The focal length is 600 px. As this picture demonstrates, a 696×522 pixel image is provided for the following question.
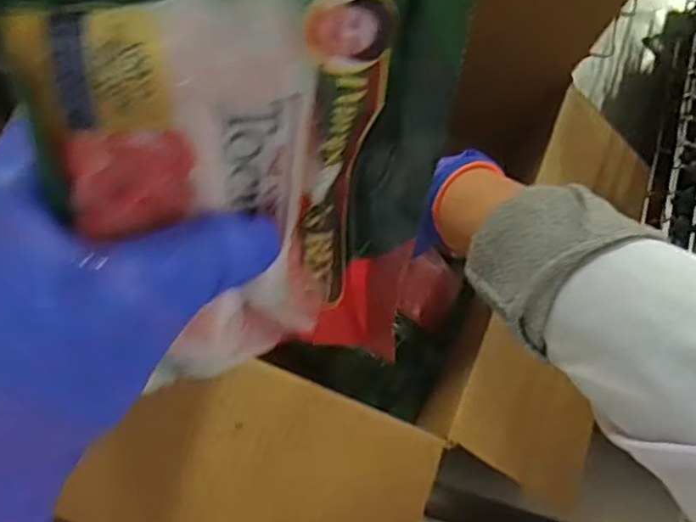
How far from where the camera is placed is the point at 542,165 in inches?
18.22

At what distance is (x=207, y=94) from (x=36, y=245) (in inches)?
2.48

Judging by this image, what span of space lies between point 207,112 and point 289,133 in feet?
0.086

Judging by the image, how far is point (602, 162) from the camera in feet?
1.605

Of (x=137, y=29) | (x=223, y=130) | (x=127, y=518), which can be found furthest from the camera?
(x=127, y=518)

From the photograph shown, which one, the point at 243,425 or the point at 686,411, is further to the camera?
the point at 243,425

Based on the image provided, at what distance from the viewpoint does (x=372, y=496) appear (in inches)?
13.92

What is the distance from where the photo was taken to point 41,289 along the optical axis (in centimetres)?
15.2

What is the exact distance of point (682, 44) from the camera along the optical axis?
0.583 m

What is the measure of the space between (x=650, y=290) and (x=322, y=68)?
16.9 centimetres

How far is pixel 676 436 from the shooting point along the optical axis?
9.15 inches

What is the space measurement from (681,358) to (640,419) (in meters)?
0.032

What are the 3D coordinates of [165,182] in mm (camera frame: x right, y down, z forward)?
(-50, -21, 159)

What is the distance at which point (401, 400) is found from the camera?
18.90 inches

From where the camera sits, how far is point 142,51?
139 millimetres

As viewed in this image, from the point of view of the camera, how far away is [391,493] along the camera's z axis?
0.357m

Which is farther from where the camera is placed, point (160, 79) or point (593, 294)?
point (593, 294)

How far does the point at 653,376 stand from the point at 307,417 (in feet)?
0.635

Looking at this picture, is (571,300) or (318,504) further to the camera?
(318,504)

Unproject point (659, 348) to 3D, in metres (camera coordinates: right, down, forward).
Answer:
(0.115, 0.032, 0.236)

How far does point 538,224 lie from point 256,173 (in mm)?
171

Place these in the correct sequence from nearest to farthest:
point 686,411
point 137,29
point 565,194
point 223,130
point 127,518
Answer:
point 137,29, point 223,130, point 686,411, point 565,194, point 127,518

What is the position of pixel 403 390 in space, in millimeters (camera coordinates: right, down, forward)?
(42, 102, 480)
